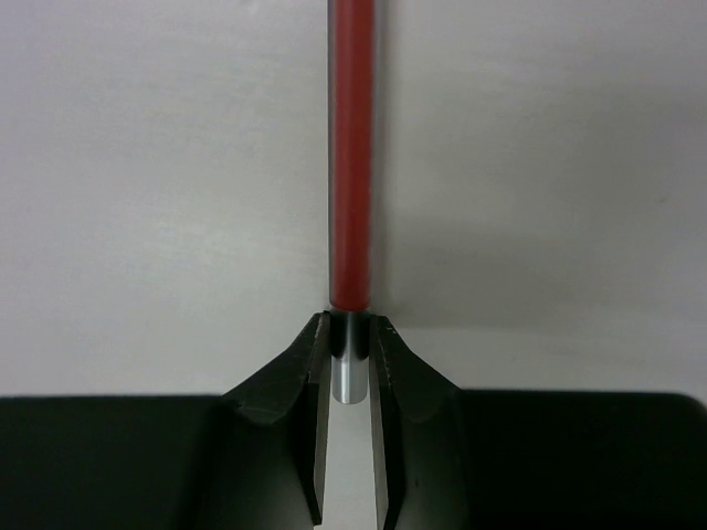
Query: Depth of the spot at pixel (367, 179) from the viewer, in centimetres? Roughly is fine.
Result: 12
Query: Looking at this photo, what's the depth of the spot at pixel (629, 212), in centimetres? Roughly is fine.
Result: 12
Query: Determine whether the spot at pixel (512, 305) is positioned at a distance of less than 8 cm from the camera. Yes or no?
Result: No
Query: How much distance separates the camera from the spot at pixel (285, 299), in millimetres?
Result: 153
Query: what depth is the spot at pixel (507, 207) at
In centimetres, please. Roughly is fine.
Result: 13
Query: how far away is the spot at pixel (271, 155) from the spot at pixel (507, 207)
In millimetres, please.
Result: 72
